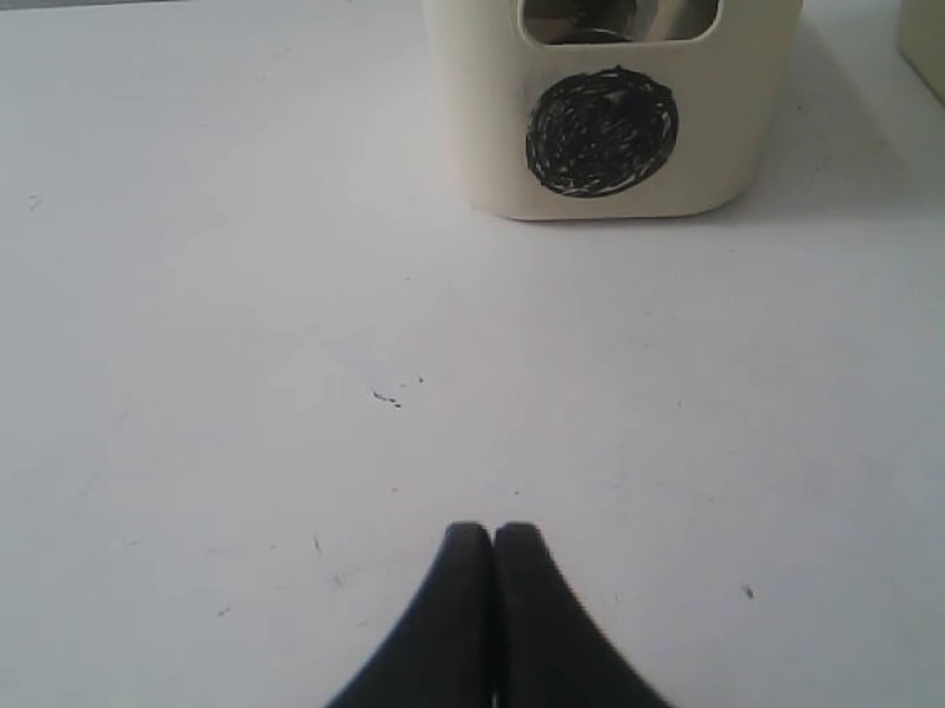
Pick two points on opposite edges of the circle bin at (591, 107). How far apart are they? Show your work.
Physical size ≈ 14.2 cm
Edge pixels: (444, 109), (770, 109)
Apparent size = 770 − 444 = 326 px
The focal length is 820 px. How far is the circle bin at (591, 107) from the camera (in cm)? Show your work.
Distance = focal length × physical size / apparent size = 820 × 14.2 / 326 = 35.7 cm
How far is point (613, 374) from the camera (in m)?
0.325
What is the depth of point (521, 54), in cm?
33.1
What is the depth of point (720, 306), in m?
0.355
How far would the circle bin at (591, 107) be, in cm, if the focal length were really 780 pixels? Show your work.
Distance = focal length × physical size / apparent size = 780 × 14.2 / 326 = 34.0 cm
